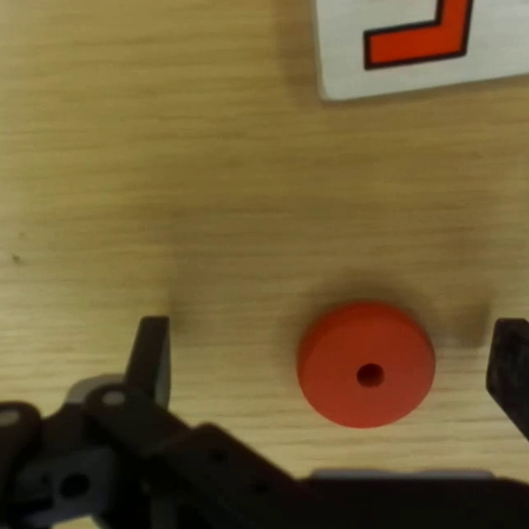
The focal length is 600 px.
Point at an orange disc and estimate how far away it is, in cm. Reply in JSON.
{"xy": [367, 342], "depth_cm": 15.8}
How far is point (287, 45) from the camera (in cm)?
13.9
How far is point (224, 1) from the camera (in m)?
0.14
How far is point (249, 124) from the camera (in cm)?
14.6
